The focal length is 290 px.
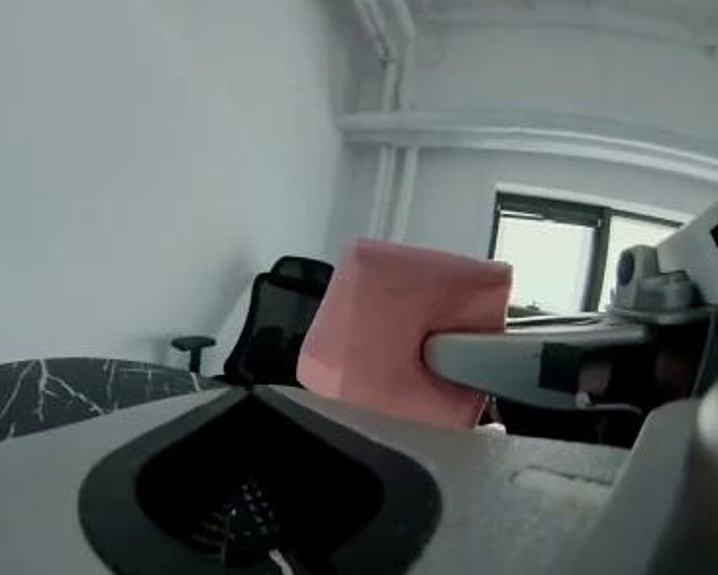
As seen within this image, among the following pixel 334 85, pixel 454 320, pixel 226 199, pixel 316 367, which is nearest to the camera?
pixel 454 320

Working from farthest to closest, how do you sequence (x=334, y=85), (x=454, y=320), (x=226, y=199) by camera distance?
1. (x=334, y=85)
2. (x=226, y=199)
3. (x=454, y=320)

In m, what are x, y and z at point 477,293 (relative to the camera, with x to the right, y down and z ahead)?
(0.062, 0.004, 0.162)

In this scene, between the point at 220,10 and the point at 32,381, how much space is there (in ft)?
4.859

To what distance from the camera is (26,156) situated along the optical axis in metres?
0.393

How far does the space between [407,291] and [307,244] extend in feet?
5.937

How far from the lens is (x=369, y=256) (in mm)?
170

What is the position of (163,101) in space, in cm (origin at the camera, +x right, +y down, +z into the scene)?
(-64.2, -65.3, 74.1)

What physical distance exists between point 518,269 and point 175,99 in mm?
2551

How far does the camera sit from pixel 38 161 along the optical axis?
0.429m

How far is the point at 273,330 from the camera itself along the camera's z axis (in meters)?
1.383

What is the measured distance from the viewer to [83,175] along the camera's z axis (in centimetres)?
56.6

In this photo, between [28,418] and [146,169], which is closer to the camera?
[28,418]

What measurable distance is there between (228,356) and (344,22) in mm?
2501

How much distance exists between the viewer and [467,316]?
16.4 cm

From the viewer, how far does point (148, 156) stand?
2.475ft

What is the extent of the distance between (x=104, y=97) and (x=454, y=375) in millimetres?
1066

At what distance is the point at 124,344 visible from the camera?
845 mm

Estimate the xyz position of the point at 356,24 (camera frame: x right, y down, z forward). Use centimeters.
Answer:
(14.2, -209.2, 191.2)

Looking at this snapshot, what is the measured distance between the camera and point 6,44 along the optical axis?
22.4 centimetres

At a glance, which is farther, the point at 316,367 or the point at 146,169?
the point at 146,169

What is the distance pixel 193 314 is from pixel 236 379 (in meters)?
0.388

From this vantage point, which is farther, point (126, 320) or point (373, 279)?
point (126, 320)
